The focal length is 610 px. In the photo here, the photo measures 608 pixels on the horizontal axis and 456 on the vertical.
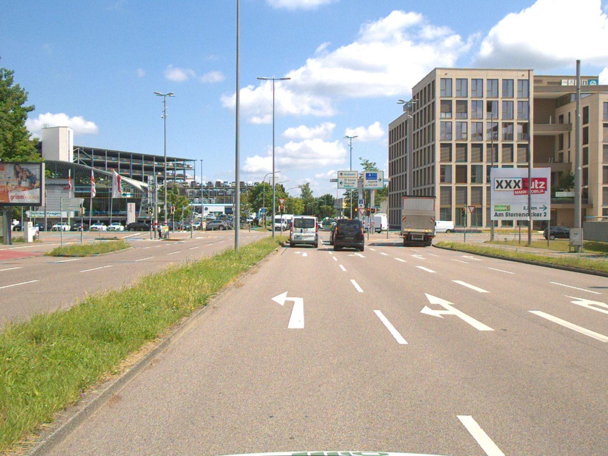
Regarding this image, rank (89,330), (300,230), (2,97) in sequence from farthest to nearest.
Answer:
(2,97) > (300,230) > (89,330)

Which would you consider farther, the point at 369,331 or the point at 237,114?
the point at 237,114

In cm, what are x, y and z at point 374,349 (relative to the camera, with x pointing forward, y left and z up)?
(764, -88, -144)

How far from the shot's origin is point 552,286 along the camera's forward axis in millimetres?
15558

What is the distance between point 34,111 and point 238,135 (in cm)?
3560

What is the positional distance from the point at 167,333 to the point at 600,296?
9.93 metres

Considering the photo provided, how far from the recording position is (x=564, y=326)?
31.4 ft

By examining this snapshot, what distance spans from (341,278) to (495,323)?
7677 millimetres

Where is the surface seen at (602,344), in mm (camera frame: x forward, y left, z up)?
(8067, -3931, -1467)

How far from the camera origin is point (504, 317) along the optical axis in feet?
34.0

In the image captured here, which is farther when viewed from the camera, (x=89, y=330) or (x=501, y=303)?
(x=501, y=303)

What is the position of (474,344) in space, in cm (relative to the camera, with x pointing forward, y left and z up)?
(810, -226, -146)

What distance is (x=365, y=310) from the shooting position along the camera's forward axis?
36.3 feet

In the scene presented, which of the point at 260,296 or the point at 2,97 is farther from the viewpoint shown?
the point at 2,97

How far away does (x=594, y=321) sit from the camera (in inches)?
395

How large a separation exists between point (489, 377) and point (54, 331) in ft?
15.9

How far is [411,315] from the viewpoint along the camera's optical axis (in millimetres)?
10529

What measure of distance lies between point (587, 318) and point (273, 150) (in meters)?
38.8

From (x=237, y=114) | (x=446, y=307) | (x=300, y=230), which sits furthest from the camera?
(x=300, y=230)

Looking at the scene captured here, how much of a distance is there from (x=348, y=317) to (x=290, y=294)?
3379 mm

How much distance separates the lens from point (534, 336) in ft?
28.2

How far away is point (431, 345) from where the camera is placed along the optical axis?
790 centimetres

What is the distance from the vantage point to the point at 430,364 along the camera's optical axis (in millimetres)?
6816
